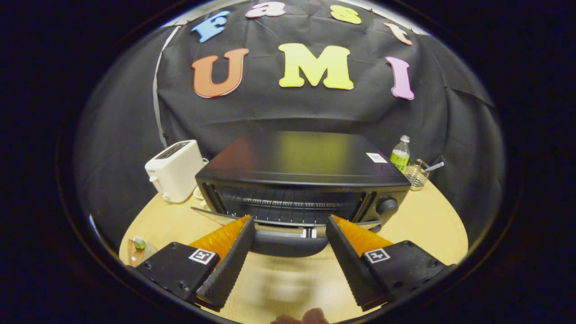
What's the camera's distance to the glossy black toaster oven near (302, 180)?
17.4 cm
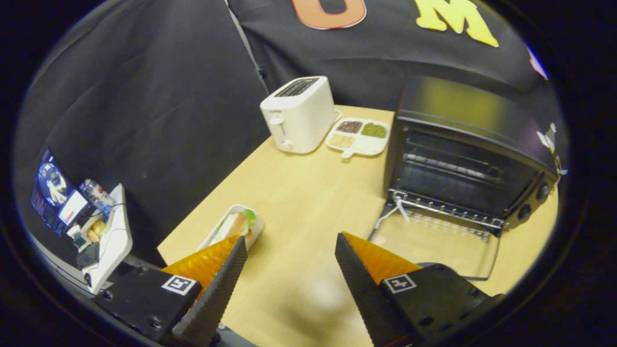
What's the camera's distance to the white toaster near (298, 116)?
40.5 cm
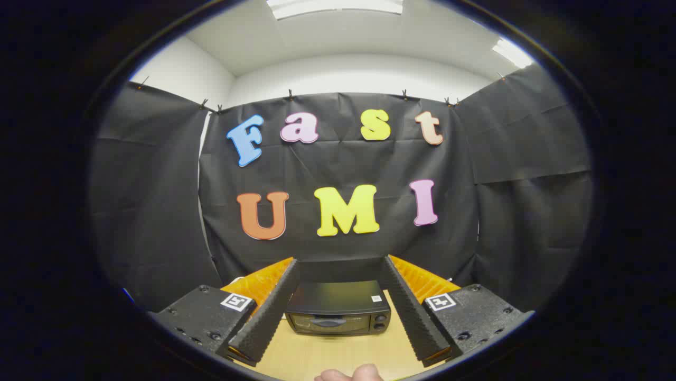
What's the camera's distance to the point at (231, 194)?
85.0 cm
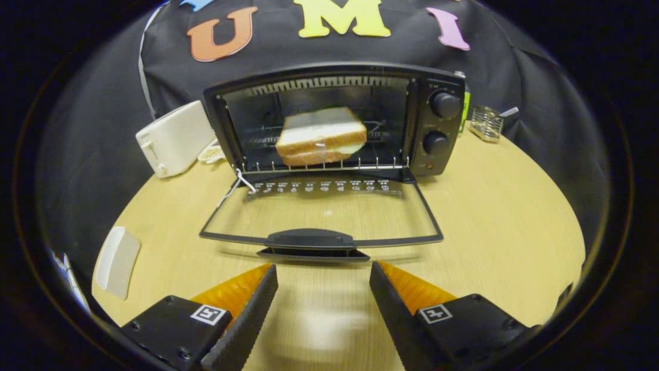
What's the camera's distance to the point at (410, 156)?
25.2 cm
